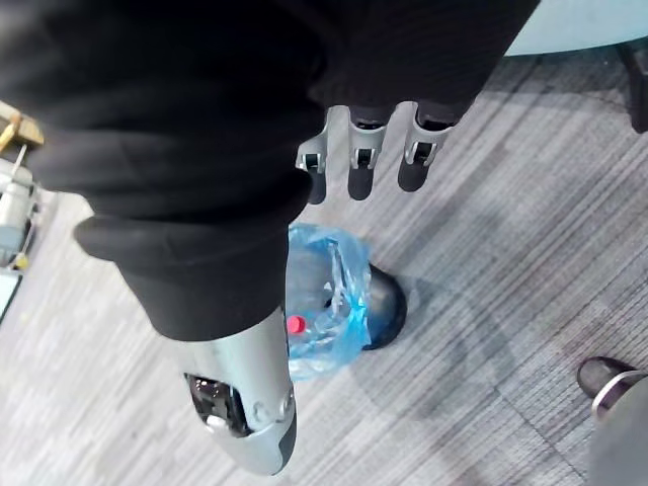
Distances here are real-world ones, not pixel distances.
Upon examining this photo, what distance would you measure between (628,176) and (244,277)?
25.24 inches

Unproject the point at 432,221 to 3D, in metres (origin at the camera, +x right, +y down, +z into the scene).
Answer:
(0.238, -0.069, 0.624)

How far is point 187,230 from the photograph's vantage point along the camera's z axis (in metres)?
0.068

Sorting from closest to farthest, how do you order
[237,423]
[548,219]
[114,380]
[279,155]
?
[279,155] < [237,423] < [548,219] < [114,380]

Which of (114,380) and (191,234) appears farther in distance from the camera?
(114,380)

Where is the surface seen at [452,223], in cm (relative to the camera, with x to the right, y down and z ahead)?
(26.7, -6.3, 60.0)

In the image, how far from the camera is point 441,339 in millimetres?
561

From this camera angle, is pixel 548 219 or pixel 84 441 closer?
pixel 548 219

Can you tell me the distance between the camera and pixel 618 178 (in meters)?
0.470

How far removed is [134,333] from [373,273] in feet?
3.295

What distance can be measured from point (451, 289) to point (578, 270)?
0.188m

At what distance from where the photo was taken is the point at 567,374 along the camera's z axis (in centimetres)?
45.3

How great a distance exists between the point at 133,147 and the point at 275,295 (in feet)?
0.199

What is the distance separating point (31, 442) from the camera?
4.844ft

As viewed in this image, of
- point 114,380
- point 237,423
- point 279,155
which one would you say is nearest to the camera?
point 279,155

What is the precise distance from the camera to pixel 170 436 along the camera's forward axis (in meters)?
0.884

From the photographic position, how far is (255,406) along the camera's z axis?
170 millimetres

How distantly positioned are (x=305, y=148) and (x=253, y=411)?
0.146 meters

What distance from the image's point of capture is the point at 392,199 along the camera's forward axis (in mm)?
689

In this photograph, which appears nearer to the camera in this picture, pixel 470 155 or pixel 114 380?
pixel 470 155

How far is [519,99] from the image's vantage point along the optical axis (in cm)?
59.2

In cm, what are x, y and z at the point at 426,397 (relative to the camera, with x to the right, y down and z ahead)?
(20.1, 25.8, 55.4)

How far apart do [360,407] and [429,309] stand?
24.3cm
